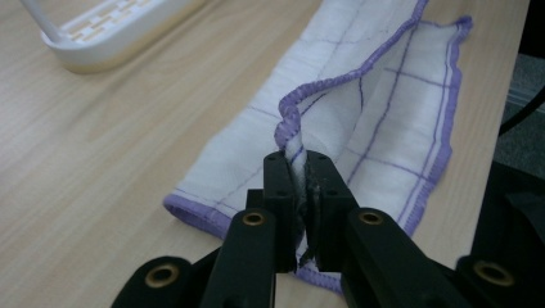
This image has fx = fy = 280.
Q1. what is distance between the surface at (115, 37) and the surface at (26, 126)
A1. 9.2 centimetres

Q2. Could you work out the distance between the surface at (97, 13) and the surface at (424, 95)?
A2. 29.7 centimetres

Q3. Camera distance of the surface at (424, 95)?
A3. 21.4 centimetres

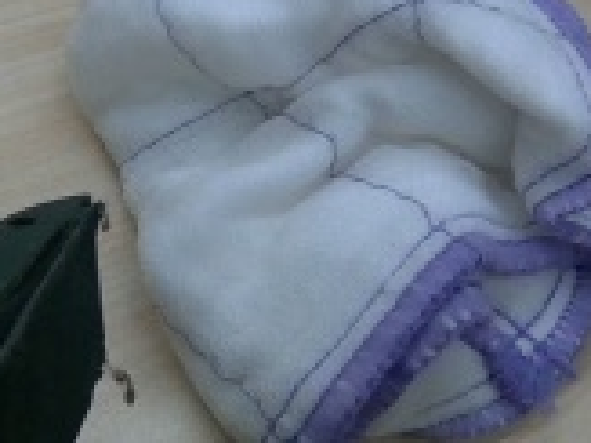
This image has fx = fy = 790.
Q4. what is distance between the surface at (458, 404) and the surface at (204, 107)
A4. 7.4 centimetres

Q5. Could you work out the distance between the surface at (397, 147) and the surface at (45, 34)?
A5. 9.4 centimetres

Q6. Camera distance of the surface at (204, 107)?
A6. 15.5 centimetres

